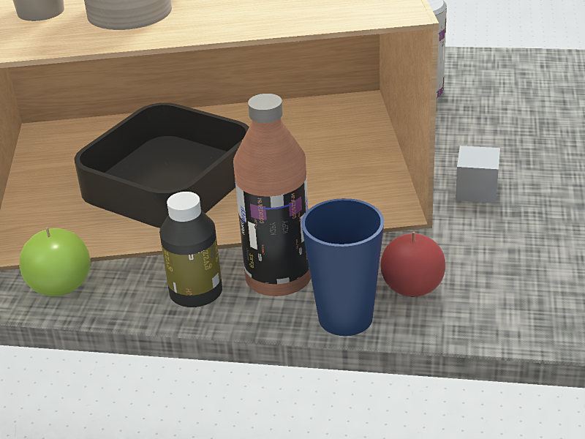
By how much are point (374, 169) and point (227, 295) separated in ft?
0.854

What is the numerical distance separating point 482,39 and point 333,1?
2.220 m

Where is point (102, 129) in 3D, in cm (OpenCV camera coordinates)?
(-23.5, -11.2, 125.5)

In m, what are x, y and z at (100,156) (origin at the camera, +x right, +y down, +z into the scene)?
(-0.218, -0.072, 1.152)

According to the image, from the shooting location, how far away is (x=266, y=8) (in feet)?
3.195

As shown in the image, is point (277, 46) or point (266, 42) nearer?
point (266, 42)

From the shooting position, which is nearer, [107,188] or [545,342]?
[545,342]

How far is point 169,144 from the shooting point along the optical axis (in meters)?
1.210

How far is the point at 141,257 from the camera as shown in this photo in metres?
1.042

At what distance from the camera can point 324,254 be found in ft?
2.845

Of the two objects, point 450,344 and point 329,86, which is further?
point 329,86

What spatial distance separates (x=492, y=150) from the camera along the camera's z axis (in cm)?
109.5

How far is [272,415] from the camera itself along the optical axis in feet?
6.121

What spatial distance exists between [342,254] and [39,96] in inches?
22.25

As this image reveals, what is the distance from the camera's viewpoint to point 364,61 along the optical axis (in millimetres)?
1275

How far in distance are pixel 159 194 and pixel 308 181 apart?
17.9cm

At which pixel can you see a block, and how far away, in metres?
(477, 174), 1.072 metres

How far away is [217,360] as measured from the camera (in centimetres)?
95.0
